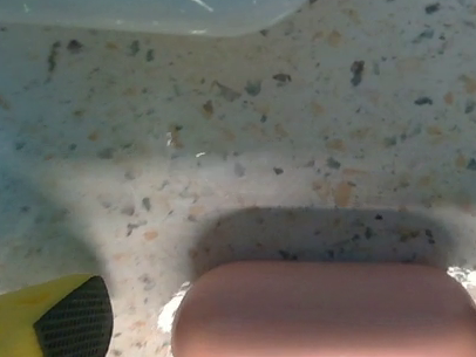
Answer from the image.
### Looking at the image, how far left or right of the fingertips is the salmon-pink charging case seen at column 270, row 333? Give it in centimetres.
left 0.7 centimetres

